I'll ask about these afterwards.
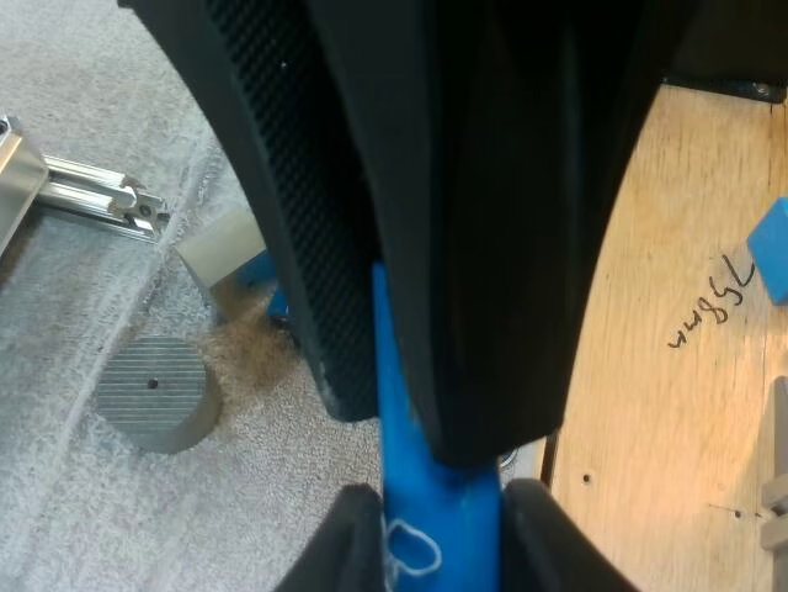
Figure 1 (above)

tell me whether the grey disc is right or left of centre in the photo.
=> left
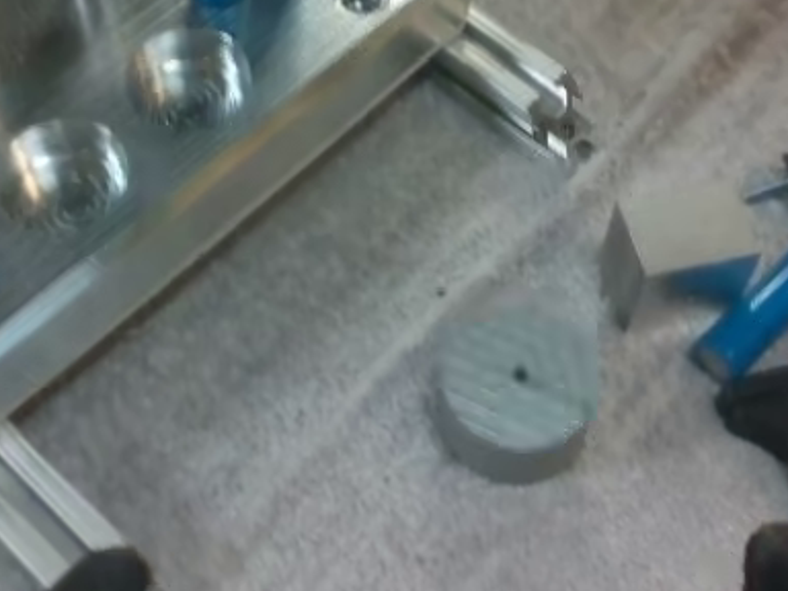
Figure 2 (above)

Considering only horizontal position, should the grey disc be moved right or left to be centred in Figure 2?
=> left
